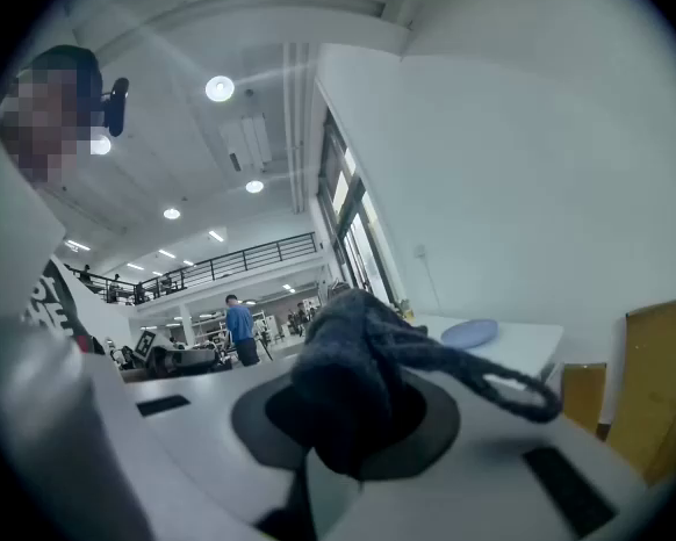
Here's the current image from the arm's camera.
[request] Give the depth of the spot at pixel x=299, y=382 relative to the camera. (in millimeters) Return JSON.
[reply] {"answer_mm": 65}
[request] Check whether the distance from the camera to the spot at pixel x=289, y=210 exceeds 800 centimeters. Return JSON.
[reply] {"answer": false}
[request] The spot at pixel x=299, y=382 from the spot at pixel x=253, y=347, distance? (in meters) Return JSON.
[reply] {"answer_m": 3.096}
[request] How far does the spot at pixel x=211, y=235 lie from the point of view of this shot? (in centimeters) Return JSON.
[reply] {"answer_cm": 514.9}
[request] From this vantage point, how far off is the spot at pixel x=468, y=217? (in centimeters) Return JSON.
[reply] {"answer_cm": 76.4}
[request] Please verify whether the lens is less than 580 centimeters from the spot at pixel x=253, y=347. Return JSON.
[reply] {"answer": true}
